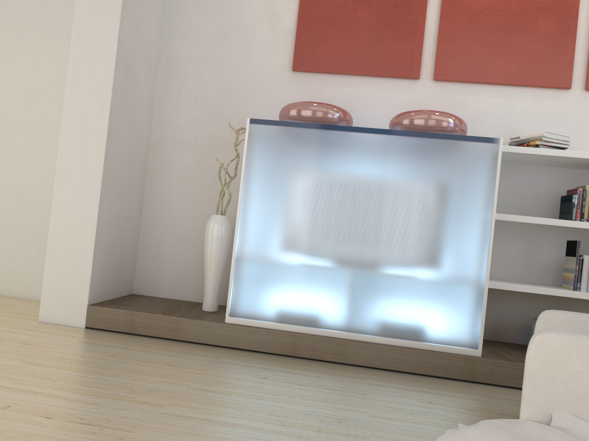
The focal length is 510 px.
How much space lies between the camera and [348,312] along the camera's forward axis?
10.9 ft

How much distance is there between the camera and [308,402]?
251 centimetres

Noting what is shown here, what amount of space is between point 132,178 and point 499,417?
3.02 meters

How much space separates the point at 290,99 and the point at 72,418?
2.87 metres

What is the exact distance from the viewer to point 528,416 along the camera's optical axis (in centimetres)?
185

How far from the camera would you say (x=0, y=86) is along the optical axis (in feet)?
14.7

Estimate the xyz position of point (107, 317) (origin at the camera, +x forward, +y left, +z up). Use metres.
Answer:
(3.51, 1.29, -0.67)

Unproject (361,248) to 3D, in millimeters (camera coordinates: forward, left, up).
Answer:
(3333, -438, -182)

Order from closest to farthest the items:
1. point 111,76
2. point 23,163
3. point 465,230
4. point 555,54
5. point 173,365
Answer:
point 173,365 → point 465,230 → point 111,76 → point 555,54 → point 23,163

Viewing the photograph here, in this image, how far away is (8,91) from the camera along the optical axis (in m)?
4.46

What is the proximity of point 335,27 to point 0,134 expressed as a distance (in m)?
3.02

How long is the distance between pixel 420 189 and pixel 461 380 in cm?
124

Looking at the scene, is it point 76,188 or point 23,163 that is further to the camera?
point 23,163

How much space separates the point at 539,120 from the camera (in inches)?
152

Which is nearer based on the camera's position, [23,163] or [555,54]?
[555,54]

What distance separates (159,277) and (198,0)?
2330 mm

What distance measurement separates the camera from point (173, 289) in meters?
4.19

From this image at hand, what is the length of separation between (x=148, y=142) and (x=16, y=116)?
1254 mm

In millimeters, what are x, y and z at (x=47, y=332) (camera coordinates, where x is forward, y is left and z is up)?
(3327, 1611, -730)

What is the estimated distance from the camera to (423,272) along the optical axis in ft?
10.8

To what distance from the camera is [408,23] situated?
398cm

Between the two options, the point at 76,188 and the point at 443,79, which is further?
the point at 443,79

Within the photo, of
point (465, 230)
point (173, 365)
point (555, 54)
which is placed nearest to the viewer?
point (173, 365)
